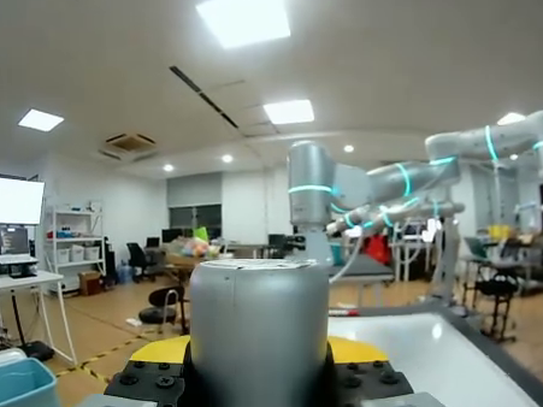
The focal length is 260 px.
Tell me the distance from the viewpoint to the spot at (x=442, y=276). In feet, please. Approx. 6.1 feet
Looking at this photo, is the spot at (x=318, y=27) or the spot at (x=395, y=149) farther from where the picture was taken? The spot at (x=395, y=149)
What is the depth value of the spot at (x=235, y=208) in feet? Approx. 17.6 feet
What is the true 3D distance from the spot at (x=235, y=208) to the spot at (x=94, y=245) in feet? Approx. 10.0 feet
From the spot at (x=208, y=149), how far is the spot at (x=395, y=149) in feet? Approx. 11.5 feet
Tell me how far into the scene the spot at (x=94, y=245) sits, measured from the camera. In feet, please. Approx. 13.2 feet
